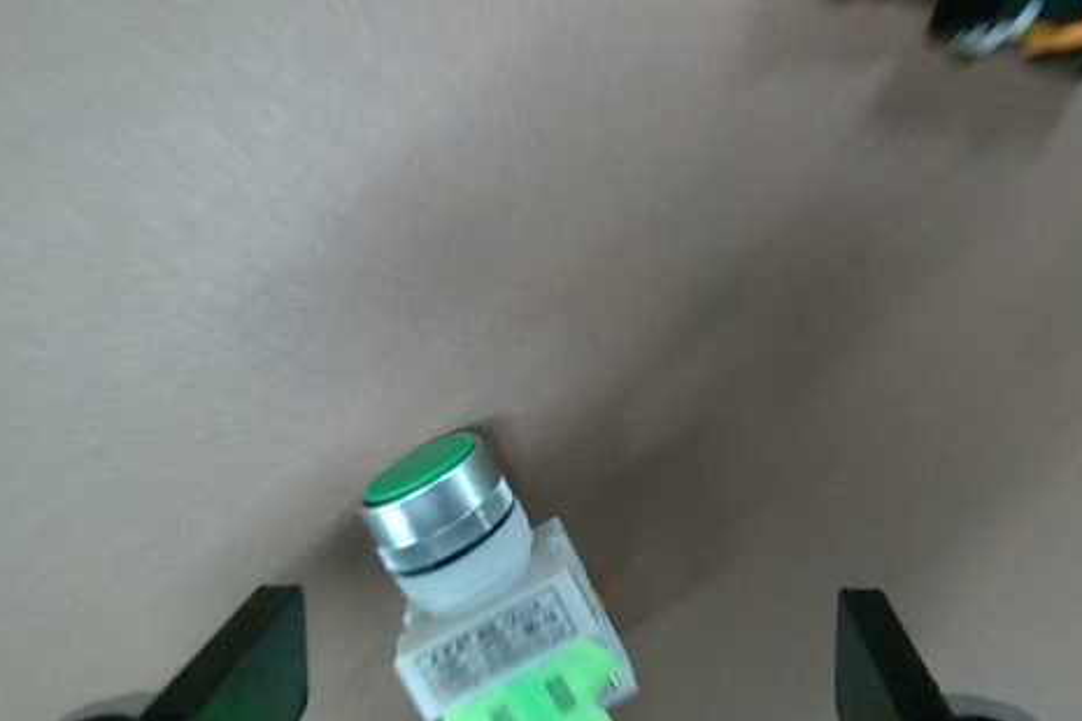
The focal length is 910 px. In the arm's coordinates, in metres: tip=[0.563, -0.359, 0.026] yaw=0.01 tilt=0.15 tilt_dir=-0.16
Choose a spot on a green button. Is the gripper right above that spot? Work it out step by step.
Green button: at (485, 608)
Spot straight below the gripper: (564, 555)
Error right in the image ≈ -0.016 m
Error up in the image ≈ -0.008 m
Image right, in the arm's axes = (cos(yaw), sin(yaw)) = (cos(0.01), sin(0.01)) = (1.000, 0.010)
Image up, in the arm's axes = (-sin(yaw), cos(yaw)) = (-0.010, 1.000)
Move = error right × image right + error up × image up = -0.016 × (1.000, 0.010) + (-0.008) × (-0.010, 1.000) = (-0.016, -0.008) m
New position = tip + move = (0.563, -0.359) + (-0.016, -0.008) = (0.547, -0.367) m
Distance to move = √((-0.016)² + (-0.008)²) = 0.018 m
Lined up (within 0.02 m)? 0.018 < 0.02, so yes
